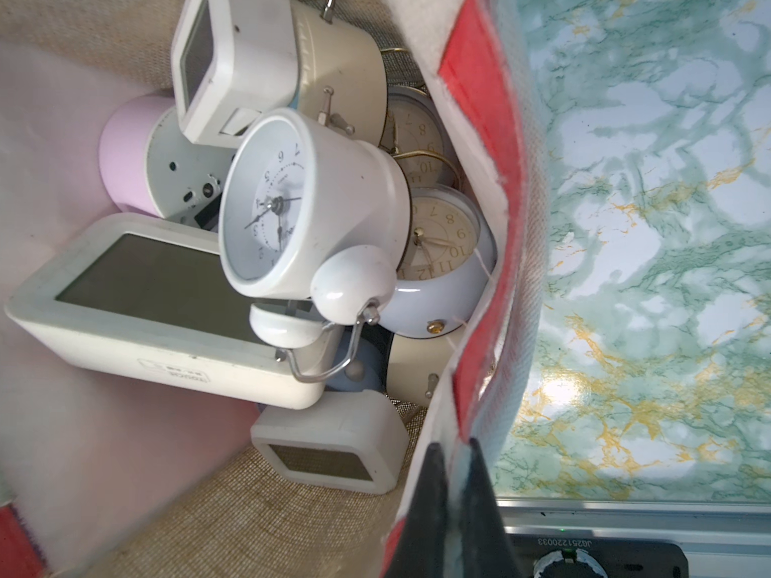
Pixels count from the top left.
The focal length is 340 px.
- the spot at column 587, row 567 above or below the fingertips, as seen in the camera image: below
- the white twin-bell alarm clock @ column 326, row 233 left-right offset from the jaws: 3.9 cm to the left
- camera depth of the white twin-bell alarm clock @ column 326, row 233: 12.3 cm
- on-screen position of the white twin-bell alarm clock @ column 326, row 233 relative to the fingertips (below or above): above
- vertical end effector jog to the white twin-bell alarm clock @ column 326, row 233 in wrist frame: 4.5 cm up
